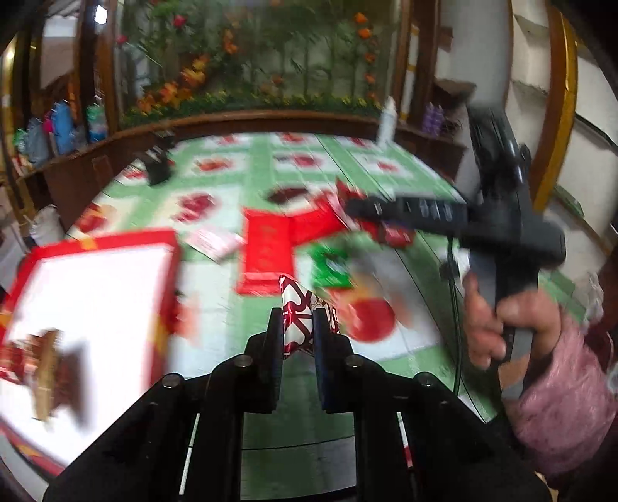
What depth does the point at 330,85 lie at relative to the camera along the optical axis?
1.19m

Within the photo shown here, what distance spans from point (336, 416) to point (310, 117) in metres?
1.40

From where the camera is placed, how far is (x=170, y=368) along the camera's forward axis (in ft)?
0.53

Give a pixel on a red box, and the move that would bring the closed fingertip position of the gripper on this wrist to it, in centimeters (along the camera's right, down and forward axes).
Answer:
(173, 245), offset (-13.1, -4.3, 9.9)

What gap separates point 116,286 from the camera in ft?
0.67

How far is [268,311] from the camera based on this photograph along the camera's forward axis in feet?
0.71

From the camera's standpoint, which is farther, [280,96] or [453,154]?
[453,154]

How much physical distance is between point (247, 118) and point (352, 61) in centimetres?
75.8

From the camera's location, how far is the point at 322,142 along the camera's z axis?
648 millimetres

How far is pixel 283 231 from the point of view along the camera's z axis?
267 mm

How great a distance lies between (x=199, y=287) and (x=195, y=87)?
133.5 cm

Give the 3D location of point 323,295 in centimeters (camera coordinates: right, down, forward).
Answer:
(2.6, 4.2, 23.4)

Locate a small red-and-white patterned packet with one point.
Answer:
[296,313]

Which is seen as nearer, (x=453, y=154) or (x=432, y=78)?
(x=432, y=78)

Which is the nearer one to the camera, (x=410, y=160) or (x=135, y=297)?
(x=135, y=297)

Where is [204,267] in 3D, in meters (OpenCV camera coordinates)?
(-0.104, 0.016, 0.253)

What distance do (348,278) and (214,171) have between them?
36.2cm

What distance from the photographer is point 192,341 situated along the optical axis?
18.5 centimetres

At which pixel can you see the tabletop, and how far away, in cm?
[255, 170], 46.1 cm

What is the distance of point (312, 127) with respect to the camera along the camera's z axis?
4.104 ft
